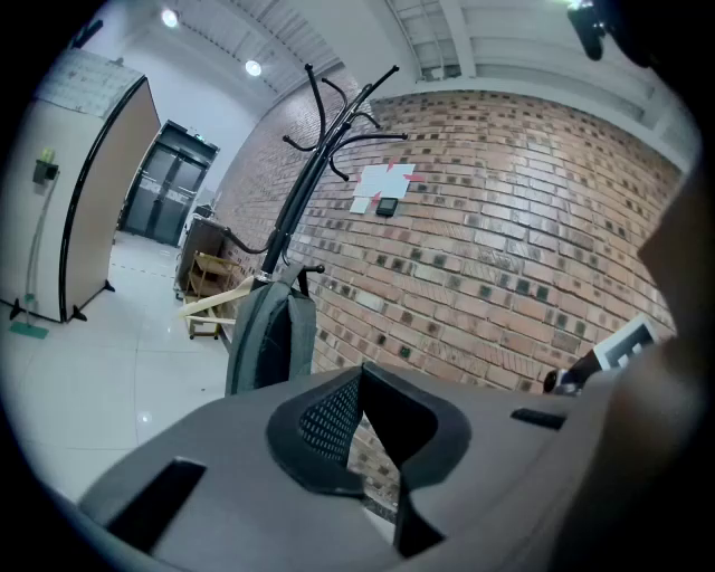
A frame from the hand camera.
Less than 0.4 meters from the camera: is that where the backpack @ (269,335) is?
yes
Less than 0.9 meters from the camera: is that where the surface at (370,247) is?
yes
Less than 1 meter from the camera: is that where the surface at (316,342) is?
yes
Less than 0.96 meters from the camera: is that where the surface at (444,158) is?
yes
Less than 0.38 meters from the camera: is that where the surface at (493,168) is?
no
